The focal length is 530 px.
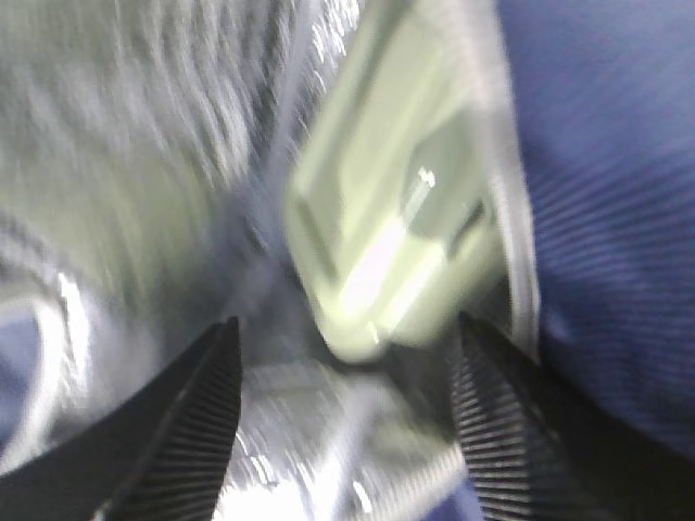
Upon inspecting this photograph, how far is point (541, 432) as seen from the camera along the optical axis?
7.5 cm

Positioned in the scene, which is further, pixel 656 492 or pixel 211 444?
pixel 211 444

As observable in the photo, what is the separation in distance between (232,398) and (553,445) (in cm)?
6.5

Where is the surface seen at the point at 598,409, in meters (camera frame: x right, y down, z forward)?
(0.038, 0.026, 0.081)

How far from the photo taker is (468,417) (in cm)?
10.8

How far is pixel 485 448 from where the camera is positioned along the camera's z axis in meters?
0.10

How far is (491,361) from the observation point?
0.312 feet

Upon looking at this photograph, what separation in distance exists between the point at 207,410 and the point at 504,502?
5.3 centimetres

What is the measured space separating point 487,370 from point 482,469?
0.067ft

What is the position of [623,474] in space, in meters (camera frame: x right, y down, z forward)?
(0.033, 0.028, 0.064)

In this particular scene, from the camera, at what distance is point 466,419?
110 mm

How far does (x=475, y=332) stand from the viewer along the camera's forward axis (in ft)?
0.35

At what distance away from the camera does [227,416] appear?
108mm

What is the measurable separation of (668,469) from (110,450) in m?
0.07

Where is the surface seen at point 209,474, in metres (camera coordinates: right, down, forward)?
(-0.025, 0.042, 0.097)

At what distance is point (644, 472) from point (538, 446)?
0.01m

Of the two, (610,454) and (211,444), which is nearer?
(610,454)

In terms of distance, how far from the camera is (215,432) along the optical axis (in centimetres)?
10.1

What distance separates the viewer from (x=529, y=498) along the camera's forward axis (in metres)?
0.08
